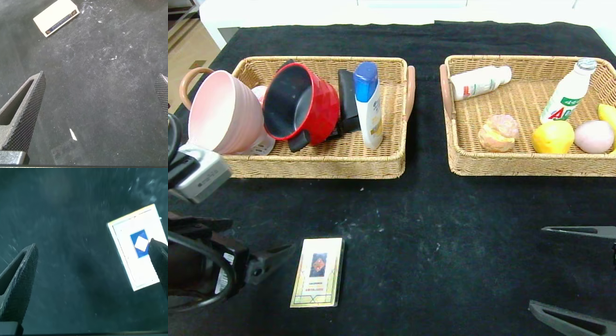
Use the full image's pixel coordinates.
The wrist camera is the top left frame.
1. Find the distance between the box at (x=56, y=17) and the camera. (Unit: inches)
13.8in
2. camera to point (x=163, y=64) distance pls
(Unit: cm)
24.1cm
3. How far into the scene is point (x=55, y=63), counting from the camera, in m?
0.315m
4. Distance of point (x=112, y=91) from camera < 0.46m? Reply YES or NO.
YES
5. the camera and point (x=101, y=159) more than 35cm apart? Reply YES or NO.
NO
